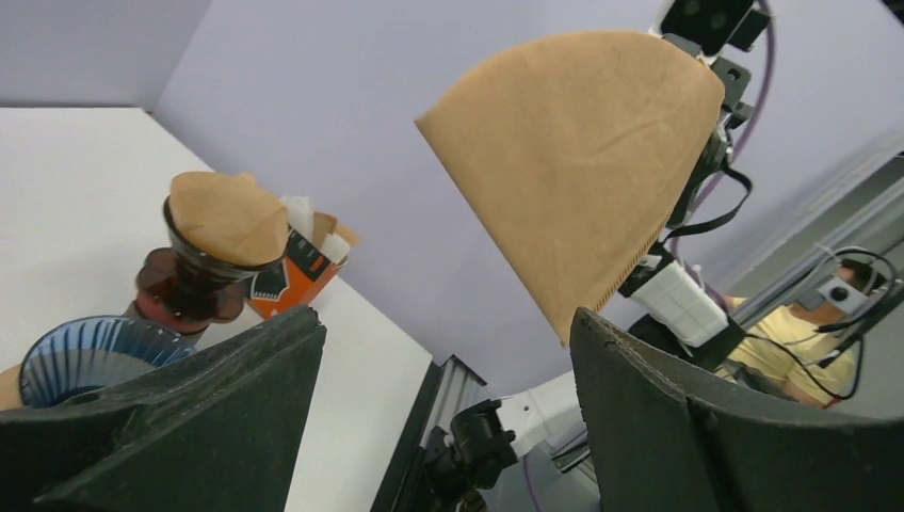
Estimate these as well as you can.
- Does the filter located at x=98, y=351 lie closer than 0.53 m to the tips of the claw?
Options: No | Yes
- Yes
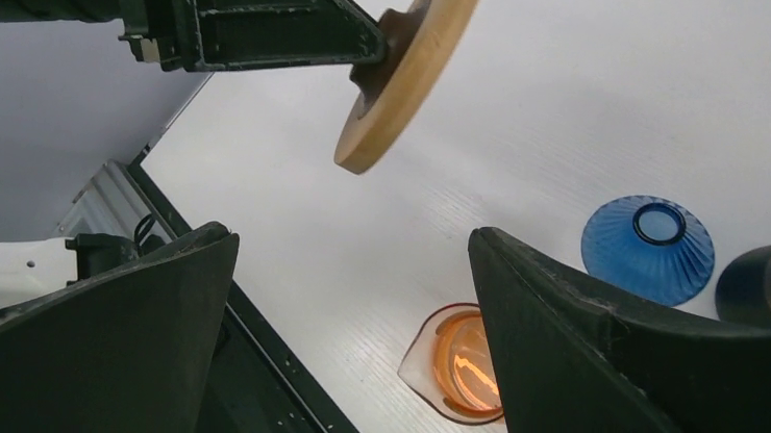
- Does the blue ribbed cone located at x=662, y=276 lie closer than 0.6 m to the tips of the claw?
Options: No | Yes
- Yes
